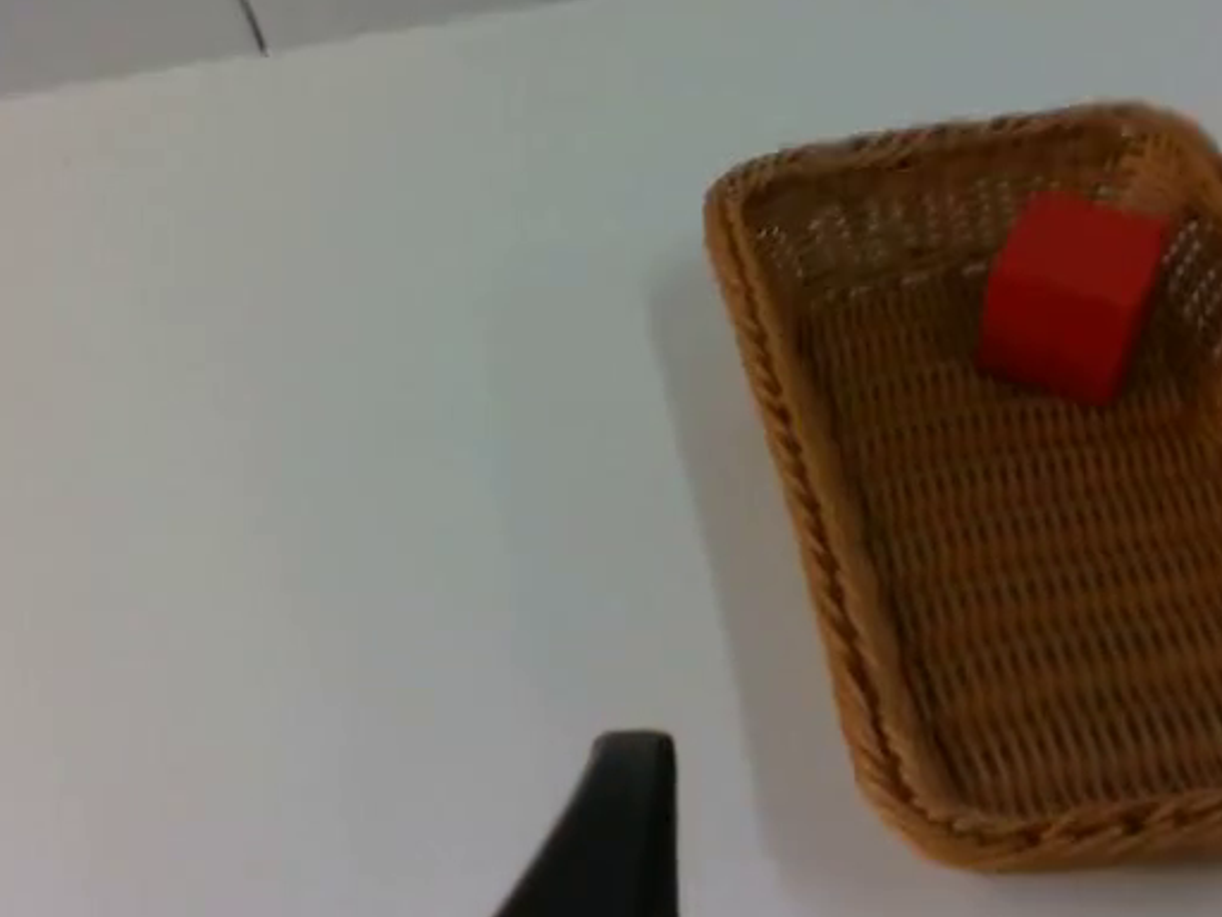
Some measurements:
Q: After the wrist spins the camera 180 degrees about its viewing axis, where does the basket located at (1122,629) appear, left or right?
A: left
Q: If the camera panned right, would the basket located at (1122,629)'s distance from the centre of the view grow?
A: no
